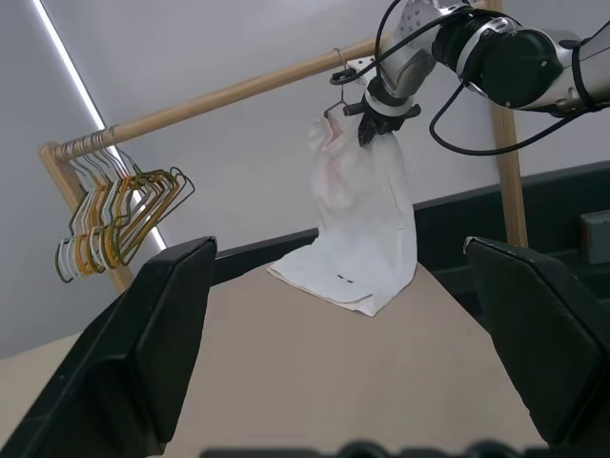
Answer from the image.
camera-to-surface at (383, 359) distance - 39.7 centimeters
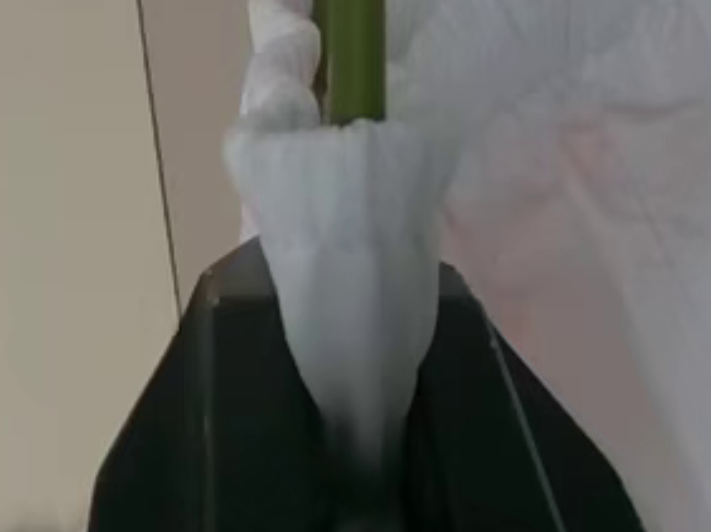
camera-to-surface at (104, 129) distance - 27.3 centimeters
